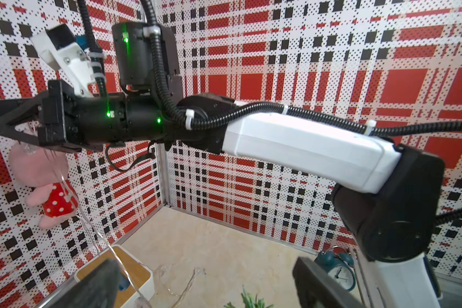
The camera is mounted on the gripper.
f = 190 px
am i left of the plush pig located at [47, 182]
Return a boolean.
False
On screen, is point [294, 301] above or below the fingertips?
Below
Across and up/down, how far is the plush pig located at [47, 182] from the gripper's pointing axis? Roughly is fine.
Left by 32 cm, down by 12 cm
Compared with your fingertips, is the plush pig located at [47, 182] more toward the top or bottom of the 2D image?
Top
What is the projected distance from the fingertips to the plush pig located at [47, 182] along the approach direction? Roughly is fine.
26 cm
